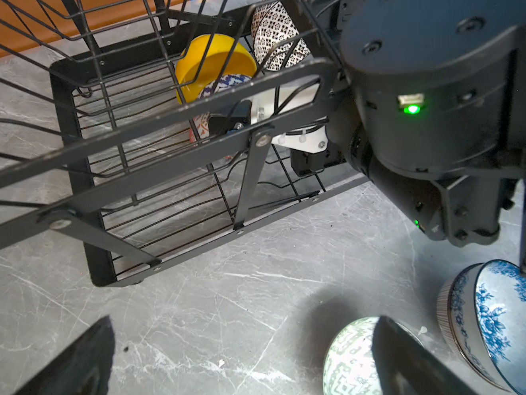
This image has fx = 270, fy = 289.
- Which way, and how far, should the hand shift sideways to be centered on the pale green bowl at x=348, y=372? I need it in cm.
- Something like 12.2 cm to the right.
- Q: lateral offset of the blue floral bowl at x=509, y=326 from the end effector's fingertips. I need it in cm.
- Looks like 30.3 cm to the right.
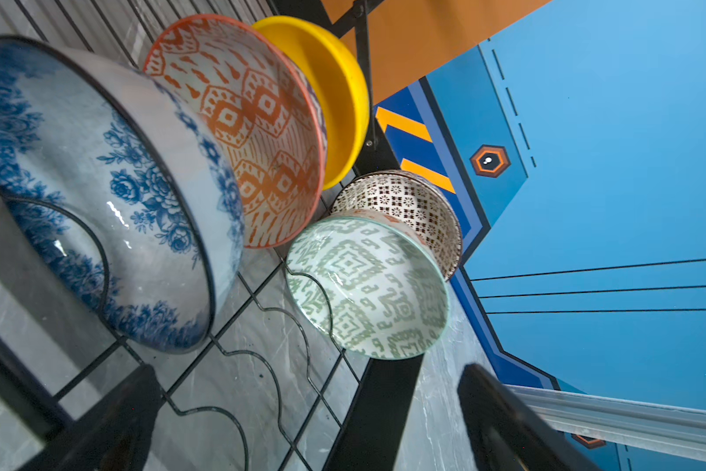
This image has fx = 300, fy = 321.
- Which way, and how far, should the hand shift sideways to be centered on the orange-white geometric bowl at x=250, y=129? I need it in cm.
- Something like 4.1 cm to the left.
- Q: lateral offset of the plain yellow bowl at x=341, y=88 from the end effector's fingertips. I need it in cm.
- Looks like 1.9 cm to the right.
